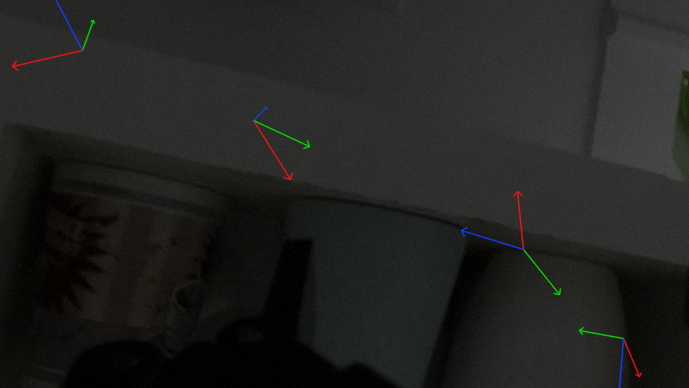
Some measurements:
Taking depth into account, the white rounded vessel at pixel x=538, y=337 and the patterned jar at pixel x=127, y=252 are 197 millimetres apart.
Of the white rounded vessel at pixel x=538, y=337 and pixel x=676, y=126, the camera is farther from pixel x=676, y=126.
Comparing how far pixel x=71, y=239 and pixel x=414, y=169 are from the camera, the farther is pixel x=71, y=239.
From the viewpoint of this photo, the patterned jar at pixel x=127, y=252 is 326 millimetres away.
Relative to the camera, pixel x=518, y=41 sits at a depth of 697 millimetres.
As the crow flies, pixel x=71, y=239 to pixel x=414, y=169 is 165 millimetres.
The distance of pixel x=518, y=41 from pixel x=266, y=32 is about 253 millimetres.
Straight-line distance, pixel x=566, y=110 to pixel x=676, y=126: 120 millimetres.
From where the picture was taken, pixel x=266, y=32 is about 673 millimetres away.
